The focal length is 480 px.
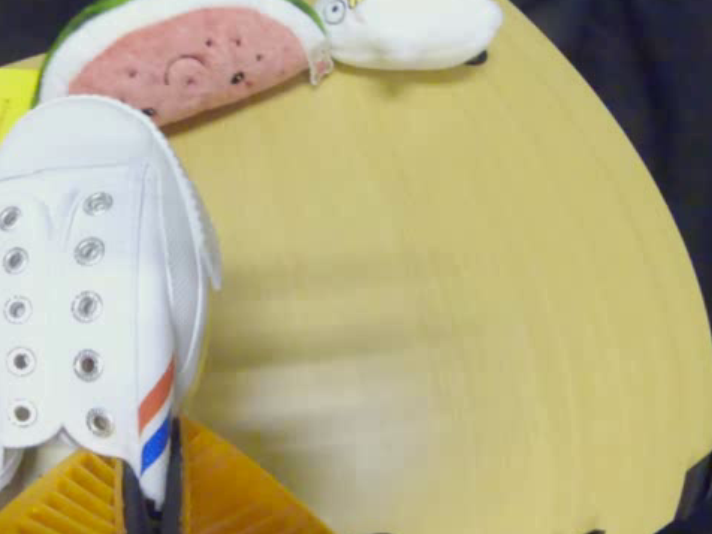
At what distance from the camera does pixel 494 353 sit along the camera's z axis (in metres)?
0.357

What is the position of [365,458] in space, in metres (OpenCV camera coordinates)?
(0.018, 0.148, 0.310)

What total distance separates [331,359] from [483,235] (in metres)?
0.176

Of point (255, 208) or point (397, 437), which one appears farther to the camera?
point (255, 208)

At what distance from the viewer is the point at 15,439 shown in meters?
0.102

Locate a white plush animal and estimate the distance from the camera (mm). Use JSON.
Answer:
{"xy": [410, 15], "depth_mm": 401}

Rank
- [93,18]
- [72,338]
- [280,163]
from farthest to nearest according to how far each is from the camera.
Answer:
1. [280,163]
2. [93,18]
3. [72,338]

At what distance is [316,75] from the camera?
461 mm

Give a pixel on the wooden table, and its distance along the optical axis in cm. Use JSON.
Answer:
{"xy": [455, 277], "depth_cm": 38.4}

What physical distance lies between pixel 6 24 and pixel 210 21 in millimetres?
369

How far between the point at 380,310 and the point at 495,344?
99 mm

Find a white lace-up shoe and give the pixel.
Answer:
(78,277)

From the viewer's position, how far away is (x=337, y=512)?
29.0 centimetres

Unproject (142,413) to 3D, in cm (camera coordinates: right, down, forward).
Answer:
(-5.3, 4.6, 11.4)

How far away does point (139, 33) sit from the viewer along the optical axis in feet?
1.062

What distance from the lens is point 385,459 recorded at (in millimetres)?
311

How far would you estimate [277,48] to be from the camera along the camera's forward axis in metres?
0.398

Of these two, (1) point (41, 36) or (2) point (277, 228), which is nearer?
(2) point (277, 228)

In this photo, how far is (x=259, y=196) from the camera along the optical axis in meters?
0.406

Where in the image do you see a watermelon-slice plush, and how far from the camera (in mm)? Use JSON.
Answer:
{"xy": [186, 53], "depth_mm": 351}

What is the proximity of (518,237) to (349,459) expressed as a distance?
9.67 inches
